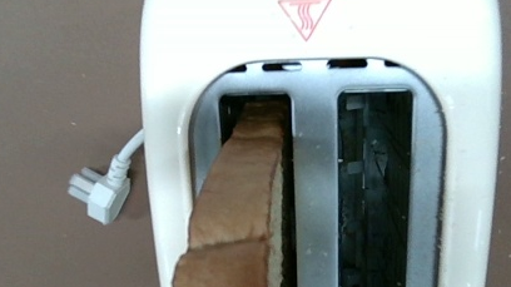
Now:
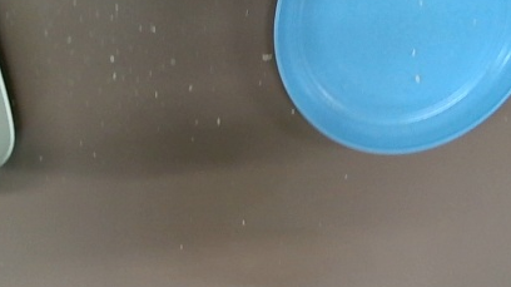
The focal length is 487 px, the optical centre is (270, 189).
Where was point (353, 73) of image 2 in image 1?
out of view
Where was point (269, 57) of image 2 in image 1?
out of view
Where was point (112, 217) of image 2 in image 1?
out of view
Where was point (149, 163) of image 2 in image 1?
out of view
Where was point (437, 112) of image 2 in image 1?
out of view
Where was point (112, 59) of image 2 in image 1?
out of view
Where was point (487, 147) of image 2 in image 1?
out of view
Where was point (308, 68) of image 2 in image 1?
out of view
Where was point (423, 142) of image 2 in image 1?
out of view
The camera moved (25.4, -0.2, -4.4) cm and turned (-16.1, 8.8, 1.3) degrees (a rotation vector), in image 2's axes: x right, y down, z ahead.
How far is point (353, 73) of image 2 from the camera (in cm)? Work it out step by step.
Match in image 1: out of view, so can't triangulate
Depth by eye ≈ 38.4 cm
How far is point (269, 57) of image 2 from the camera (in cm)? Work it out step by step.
Match in image 1: out of view, so can't triangulate
Depth by eye ≈ 38.0 cm
